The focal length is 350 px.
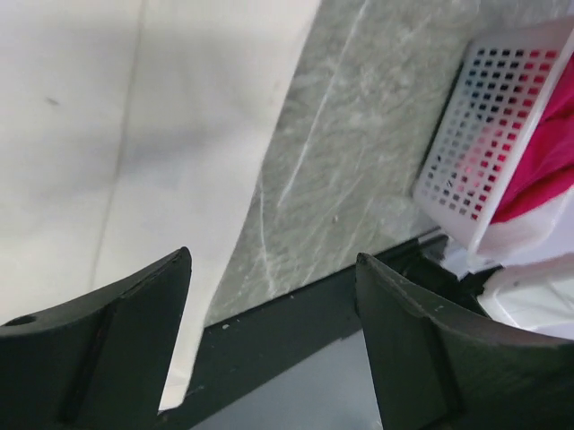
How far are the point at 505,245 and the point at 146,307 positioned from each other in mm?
483

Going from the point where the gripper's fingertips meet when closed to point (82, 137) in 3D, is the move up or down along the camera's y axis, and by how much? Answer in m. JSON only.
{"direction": "up", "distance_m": 0.060}

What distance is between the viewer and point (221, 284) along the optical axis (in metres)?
0.299

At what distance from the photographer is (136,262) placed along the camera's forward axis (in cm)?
24.0

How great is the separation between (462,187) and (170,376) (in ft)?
1.106

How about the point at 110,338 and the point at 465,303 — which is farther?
the point at 465,303

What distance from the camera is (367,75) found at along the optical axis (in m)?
0.301

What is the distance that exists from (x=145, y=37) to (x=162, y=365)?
159 millimetres

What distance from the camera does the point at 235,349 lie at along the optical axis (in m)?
0.345

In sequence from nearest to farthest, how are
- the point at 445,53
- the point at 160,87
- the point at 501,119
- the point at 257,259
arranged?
the point at 160,87
the point at 257,259
the point at 501,119
the point at 445,53

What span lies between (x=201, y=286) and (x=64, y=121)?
158 millimetres

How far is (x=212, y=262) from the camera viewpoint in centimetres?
28.2

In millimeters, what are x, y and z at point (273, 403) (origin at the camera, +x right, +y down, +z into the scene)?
(-15, 236, 442)

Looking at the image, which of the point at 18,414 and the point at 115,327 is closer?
the point at 18,414

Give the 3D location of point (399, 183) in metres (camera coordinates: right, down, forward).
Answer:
(0.133, -0.040, 0.410)

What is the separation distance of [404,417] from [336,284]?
0.329m

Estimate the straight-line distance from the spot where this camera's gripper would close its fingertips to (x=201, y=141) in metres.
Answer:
0.114

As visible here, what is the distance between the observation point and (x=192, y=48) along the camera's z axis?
196 millimetres

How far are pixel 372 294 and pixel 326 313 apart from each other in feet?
1.048

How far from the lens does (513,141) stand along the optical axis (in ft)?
1.060

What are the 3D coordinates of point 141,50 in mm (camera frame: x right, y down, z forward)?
(-75, -87, 181)

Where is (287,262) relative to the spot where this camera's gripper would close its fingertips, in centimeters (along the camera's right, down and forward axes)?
(0.8, 2.6, 19.2)

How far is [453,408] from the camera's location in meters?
0.065

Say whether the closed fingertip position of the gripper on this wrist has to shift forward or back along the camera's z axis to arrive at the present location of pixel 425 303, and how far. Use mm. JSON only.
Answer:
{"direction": "back", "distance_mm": 59}

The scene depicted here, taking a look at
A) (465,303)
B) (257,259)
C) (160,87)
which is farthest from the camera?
(465,303)

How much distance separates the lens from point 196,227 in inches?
10.17

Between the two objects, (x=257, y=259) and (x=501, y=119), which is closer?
(x=257, y=259)
